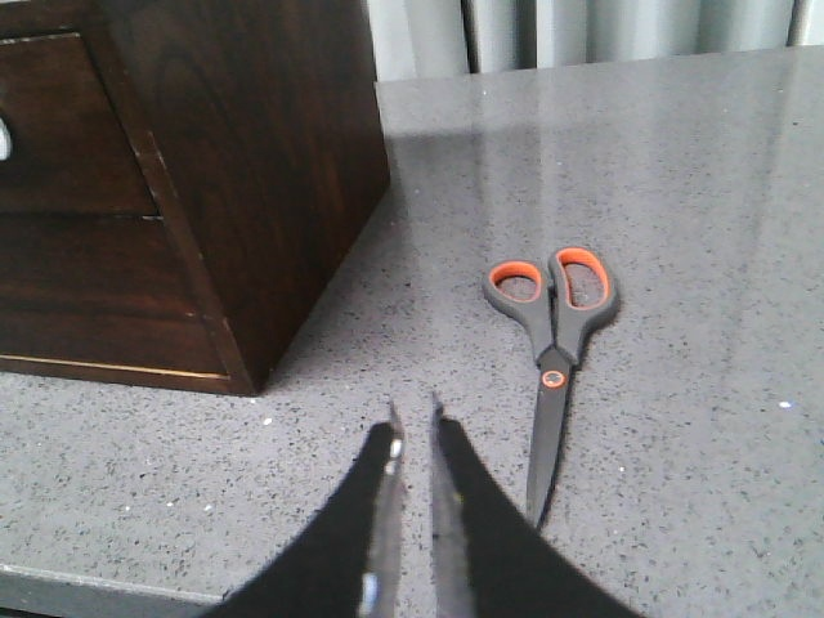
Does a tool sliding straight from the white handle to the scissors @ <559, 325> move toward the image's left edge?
No
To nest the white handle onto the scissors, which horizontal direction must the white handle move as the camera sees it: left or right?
Right
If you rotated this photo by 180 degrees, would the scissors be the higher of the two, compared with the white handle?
Yes
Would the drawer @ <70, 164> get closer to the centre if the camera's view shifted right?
No
